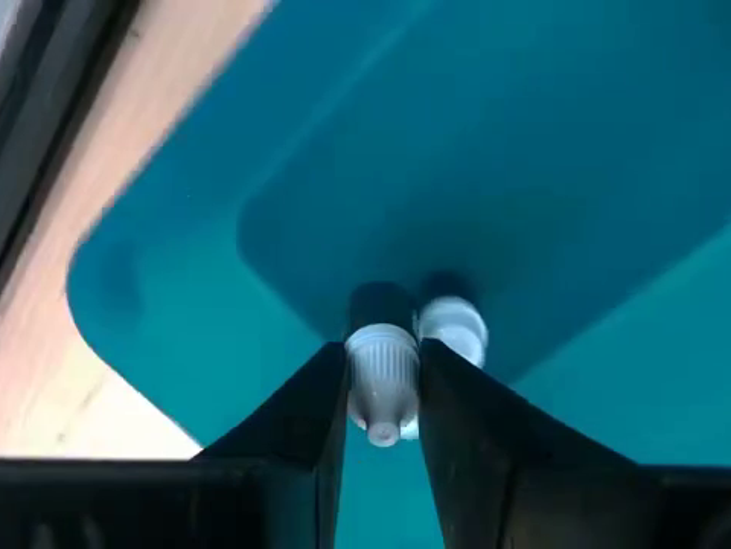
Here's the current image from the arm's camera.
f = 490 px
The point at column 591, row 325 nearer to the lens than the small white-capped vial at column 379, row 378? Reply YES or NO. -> NO
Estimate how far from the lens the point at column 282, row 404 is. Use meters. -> 0.073 meters
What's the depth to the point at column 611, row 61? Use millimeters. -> 139 millimeters
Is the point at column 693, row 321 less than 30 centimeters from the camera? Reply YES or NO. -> YES
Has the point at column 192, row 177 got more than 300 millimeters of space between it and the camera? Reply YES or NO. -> NO
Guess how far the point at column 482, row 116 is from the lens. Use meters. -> 0.147 meters
